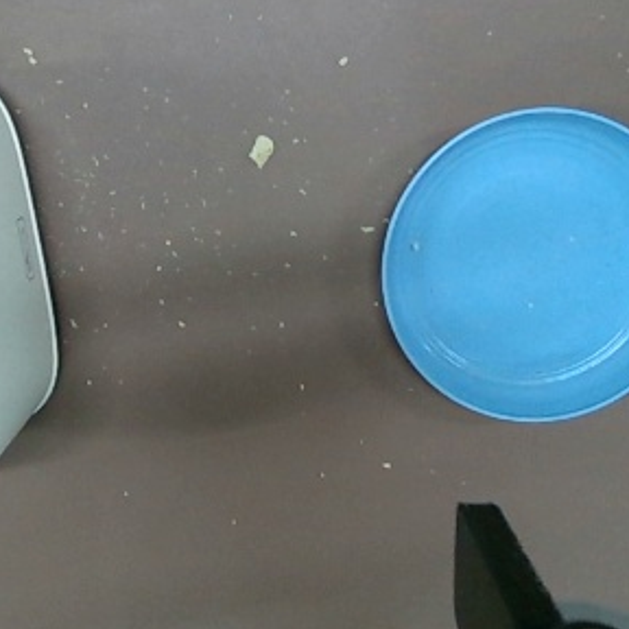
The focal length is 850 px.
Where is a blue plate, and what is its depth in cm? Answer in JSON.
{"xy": [544, 241], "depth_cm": 53.5}
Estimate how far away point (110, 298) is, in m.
0.547
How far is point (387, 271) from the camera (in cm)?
51.9
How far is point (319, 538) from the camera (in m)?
0.569
